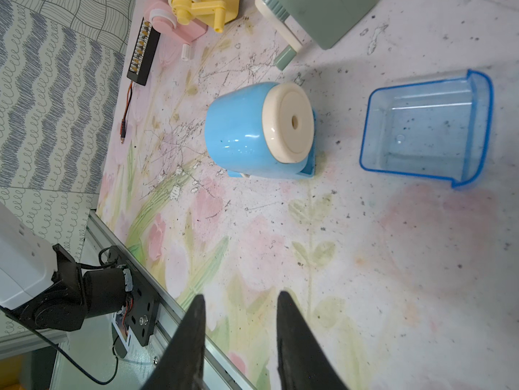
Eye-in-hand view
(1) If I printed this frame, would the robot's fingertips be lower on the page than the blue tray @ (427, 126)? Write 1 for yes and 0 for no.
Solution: 1.
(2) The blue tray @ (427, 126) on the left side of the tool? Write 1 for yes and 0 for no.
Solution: 0
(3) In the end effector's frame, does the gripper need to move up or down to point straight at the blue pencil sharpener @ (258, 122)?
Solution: The gripper should go up.
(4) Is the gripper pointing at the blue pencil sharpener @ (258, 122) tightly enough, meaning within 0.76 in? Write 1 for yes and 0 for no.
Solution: 0
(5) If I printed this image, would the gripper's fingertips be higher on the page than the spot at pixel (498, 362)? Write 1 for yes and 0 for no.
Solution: 1.
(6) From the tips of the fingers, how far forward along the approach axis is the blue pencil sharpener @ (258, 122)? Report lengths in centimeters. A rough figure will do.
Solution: 8 cm forward.
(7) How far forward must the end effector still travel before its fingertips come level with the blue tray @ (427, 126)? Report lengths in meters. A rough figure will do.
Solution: Still 0.09 m.
